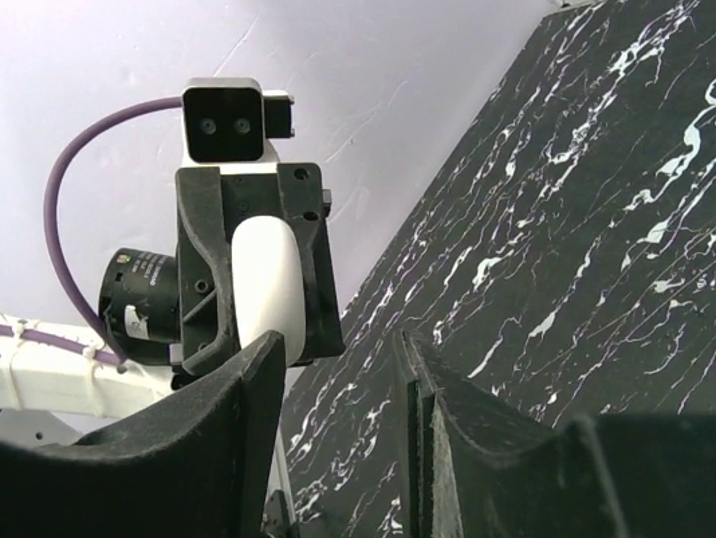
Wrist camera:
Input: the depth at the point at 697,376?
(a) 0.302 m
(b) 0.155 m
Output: (a) 0.302 m
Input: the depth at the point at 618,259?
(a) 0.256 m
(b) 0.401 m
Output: (b) 0.401 m
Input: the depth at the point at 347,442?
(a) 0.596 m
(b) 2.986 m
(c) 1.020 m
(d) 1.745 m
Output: (a) 0.596 m
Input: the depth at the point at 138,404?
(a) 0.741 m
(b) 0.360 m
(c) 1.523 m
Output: (b) 0.360 m
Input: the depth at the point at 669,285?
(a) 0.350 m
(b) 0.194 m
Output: (a) 0.350 m
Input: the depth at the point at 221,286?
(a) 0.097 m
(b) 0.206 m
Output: (b) 0.206 m
